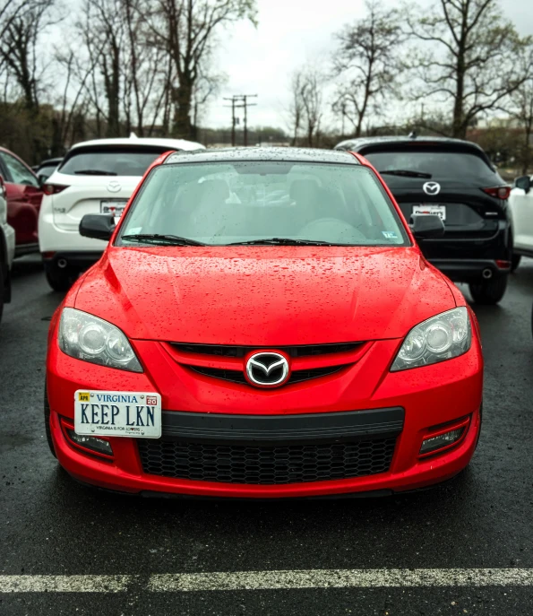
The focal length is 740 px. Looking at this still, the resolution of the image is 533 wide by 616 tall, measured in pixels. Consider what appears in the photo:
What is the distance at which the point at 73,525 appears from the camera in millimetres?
2799

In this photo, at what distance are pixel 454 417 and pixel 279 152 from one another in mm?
2320

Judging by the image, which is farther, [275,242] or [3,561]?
[275,242]

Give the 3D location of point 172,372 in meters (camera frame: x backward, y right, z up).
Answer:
(-2.61, -0.33, -0.23)

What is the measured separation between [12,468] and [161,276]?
113cm

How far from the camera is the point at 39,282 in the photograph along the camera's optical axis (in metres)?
9.09

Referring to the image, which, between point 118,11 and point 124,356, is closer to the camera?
point 124,356

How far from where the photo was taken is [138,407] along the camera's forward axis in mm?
2574

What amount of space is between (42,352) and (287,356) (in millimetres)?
3362

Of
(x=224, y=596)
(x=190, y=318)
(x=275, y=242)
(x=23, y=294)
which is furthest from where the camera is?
(x=23, y=294)

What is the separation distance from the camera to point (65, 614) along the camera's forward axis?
2.22 metres

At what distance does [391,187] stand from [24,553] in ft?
16.9

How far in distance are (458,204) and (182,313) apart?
15.4 feet

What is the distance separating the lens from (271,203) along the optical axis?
3980 mm

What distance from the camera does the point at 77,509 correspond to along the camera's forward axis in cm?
293

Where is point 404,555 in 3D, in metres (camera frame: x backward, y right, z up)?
(-2.59, 0.48, -0.87)

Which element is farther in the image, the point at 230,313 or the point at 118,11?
the point at 118,11

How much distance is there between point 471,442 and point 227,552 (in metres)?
1.03

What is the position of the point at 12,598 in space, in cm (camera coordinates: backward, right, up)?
(-230, -79, -90)

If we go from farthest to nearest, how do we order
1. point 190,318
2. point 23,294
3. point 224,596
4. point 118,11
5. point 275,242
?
point 118,11 > point 23,294 > point 275,242 > point 190,318 > point 224,596

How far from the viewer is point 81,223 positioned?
422 cm

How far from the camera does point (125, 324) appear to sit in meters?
2.78

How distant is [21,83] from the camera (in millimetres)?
41969
